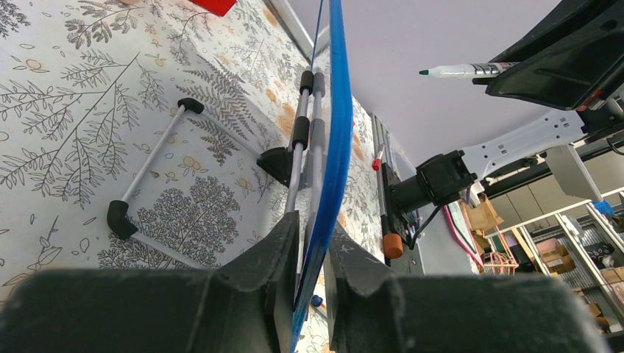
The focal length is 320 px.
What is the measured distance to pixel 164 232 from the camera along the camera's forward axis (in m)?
0.22

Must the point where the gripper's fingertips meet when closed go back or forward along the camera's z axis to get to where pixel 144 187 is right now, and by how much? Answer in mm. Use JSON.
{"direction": "forward", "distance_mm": 78}

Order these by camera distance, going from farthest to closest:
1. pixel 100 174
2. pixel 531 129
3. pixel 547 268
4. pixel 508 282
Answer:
pixel 547 268 → pixel 531 129 → pixel 100 174 → pixel 508 282

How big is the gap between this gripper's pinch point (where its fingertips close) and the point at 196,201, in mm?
144

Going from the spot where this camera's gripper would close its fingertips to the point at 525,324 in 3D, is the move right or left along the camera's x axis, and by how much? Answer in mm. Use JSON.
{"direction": "right", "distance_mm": 23}

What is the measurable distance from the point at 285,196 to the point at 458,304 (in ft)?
1.09

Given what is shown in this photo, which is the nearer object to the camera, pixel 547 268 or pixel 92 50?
pixel 92 50

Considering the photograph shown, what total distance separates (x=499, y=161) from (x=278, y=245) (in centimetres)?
55.9

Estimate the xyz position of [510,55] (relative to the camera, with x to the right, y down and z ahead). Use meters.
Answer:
(0.152, -0.096, 0.241)

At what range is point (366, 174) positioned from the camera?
24.02 inches

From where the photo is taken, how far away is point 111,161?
0.711 feet

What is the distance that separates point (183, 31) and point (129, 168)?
205 millimetres

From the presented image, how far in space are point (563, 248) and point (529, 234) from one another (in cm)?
37.2

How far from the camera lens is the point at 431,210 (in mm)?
821

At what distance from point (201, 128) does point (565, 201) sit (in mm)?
4763

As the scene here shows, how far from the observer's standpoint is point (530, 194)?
161.37 inches

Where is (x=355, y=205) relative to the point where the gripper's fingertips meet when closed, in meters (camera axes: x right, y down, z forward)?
(0.069, 0.022, 0.353)

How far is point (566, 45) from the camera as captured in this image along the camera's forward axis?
221mm

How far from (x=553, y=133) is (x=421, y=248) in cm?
31.1

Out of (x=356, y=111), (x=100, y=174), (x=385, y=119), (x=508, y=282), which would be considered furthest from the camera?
(x=385, y=119)

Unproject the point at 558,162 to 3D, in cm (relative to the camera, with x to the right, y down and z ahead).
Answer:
(85.0, -6.1, 108.4)

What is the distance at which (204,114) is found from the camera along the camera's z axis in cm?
31.8

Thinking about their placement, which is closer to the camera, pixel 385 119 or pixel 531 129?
pixel 531 129

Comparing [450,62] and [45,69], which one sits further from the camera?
[450,62]

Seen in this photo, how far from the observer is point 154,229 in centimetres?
21.8

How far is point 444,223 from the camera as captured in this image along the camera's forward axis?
36.09 inches

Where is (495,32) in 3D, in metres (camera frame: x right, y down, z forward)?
(0.417, -0.337, 0.717)
